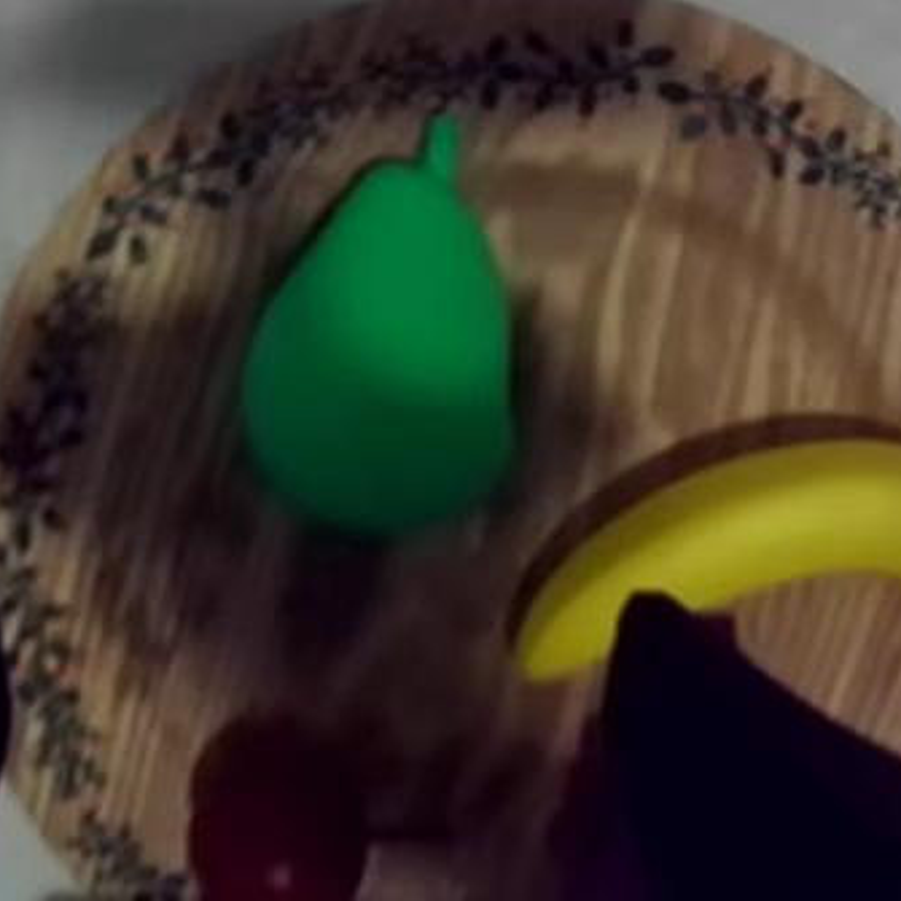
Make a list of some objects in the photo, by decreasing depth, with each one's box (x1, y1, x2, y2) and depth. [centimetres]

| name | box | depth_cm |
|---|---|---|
| red toy fruit | [188, 718, 368, 901] | 24.1 |
| green toy pear | [242, 118, 514, 538] | 21.5 |

